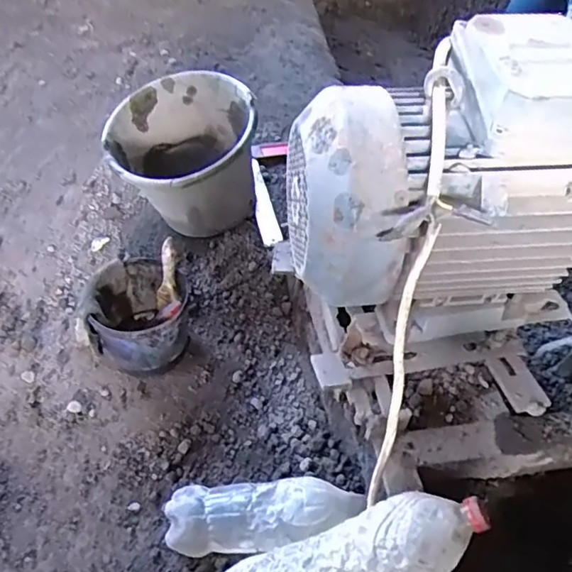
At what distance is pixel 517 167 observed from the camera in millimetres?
513

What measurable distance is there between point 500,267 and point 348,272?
163 mm

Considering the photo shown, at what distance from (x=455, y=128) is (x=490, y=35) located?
0.09 m

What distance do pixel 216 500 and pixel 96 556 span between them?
7.12 inches

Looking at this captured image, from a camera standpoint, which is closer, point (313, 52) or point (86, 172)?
point (86, 172)

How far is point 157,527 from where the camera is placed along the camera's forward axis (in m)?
0.73

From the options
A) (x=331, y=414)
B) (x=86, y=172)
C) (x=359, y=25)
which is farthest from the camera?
(x=359, y=25)

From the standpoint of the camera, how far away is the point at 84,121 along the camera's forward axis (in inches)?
52.15

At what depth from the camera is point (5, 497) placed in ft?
2.49

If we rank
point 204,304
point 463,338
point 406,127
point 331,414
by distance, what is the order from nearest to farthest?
point 406,127 → point 463,338 → point 331,414 → point 204,304

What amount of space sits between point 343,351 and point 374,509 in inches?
7.78

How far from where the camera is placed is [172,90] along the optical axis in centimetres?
105.3

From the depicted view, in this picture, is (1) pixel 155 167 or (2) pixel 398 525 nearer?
(2) pixel 398 525

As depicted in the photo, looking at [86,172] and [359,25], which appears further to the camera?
[359,25]

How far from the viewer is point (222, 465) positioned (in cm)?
78.9

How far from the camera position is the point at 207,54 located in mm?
1558

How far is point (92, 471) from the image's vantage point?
0.79 m

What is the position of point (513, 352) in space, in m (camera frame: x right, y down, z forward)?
(0.295, 0.086, 0.713)

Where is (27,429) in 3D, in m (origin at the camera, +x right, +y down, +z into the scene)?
(-0.391, 0.217, 0.829)

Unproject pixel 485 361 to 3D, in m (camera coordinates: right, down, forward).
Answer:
(0.259, 0.098, 0.711)

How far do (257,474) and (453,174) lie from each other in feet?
1.63

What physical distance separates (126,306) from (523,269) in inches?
24.24

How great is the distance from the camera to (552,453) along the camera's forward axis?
27.32 inches
